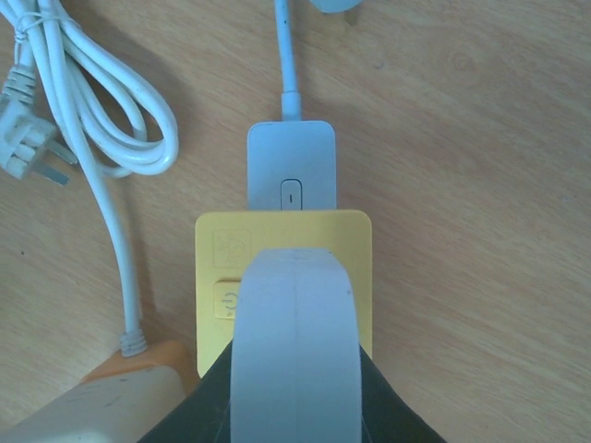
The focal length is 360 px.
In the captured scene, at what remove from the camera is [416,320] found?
0.663ft

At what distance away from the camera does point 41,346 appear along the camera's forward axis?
0.213m

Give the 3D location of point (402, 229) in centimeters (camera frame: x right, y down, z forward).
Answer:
(6.1, 0.6, 20.2)

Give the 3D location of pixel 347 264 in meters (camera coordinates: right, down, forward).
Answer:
(0.018, 0.015, 0.119)

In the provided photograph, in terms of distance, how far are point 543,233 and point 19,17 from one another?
0.974ft

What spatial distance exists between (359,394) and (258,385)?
1.9 centimetres

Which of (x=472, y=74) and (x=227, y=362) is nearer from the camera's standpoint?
(x=227, y=362)

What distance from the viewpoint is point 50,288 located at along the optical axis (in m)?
0.213

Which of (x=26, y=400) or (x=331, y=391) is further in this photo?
(x=26, y=400)

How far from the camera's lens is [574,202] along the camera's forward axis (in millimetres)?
197

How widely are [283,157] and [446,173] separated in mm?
93

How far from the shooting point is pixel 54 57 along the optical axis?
183 mm

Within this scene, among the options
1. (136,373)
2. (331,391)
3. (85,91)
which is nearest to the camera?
(331,391)

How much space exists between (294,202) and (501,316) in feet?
0.437

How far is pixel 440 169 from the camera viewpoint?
20.1 centimetres

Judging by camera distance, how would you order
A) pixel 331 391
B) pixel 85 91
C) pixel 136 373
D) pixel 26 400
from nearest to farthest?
pixel 331 391 < pixel 136 373 < pixel 85 91 < pixel 26 400

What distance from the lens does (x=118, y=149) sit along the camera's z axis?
0.618ft

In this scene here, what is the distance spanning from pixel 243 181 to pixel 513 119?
154 millimetres

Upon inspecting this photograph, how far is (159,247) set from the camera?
0.209 metres

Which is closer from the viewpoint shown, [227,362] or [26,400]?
[227,362]

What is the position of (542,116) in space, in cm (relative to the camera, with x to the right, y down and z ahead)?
(13.8, -5.6, 19.8)

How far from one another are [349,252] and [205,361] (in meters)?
0.060

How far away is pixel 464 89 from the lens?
20.0cm
